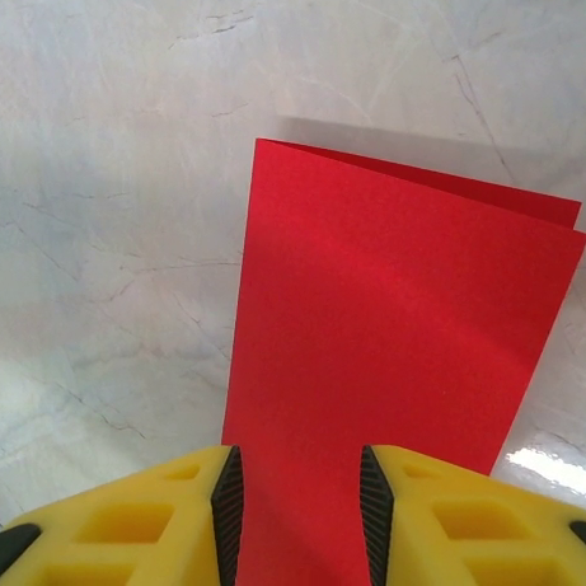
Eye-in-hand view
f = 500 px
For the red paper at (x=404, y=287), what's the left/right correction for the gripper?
Right: 2.9cm

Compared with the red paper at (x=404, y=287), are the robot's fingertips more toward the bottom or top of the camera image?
Bottom

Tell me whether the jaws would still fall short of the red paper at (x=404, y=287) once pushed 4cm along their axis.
Yes

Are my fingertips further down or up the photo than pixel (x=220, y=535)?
Up

